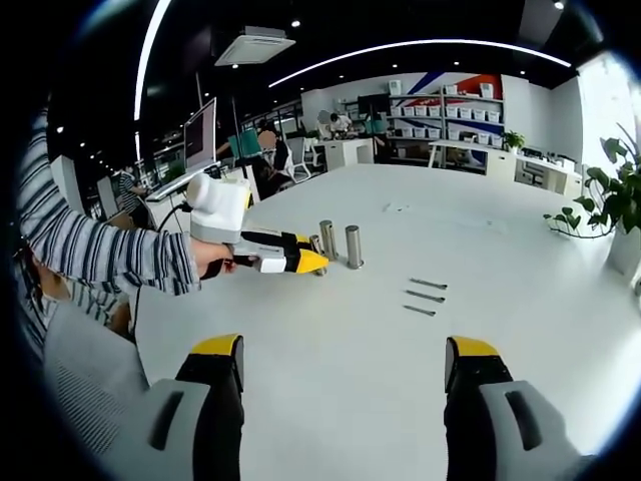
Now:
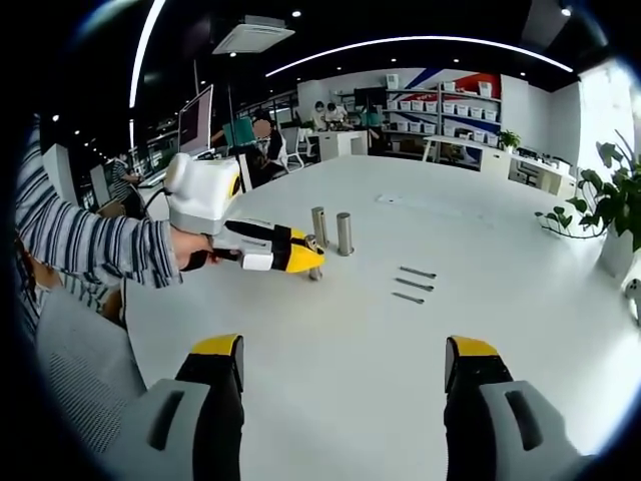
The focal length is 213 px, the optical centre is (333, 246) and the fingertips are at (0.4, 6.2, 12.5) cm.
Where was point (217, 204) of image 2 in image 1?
[237, 218]
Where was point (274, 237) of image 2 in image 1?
[284, 244]
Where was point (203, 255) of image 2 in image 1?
[219, 264]
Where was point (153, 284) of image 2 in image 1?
[173, 291]
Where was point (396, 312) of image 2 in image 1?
[406, 324]
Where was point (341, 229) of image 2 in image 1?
[350, 242]
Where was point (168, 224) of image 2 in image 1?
[188, 236]
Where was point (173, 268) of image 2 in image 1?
[194, 275]
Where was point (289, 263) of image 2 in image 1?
[299, 265]
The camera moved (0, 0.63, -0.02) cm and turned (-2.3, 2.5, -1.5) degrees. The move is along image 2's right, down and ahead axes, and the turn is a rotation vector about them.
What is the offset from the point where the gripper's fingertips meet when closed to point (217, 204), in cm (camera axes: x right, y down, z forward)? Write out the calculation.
Match in image 1: (237, 218)
Lens distortion: too large to triangulate
Depth ~ 17.0 cm
Right of the camera ~ -10.5 cm
Down from the camera ~ -3.7 cm
Offset = (right, down, depth) - fingertips = (-10.5, -3.7, 17.0) - (0.4, 6.2, 12.5) = (-10.9, -9.9, 4.5) cm
Between the fingers? no
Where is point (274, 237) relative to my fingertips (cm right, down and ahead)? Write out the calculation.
Match in image 1: (284, 244)
Lens distortion: small
Without the rotation = (284, 244) rotated by (2.3, -2.5, 1.5) degrees = (274, 234)
Shift in y = 234 - 237 = -3 px, too small to triangulate
Depth ~ 24.5 cm
Right of the camera = (x - centre x) * depth / focal length = (274 - 333) * 24.5 / 213 = -6.8 cm
Down from the camera = (y - centre y) * depth / focal length = (237 - 246) * 24.5 / 213 = -1.0 cm
Offset = (right, down, depth) - fingertips = (-6.8, -1.0, 24.5) - (0.4, 6.2, 12.5) = (-7.2, -7.2, 12.0) cm
Between the fingers? no
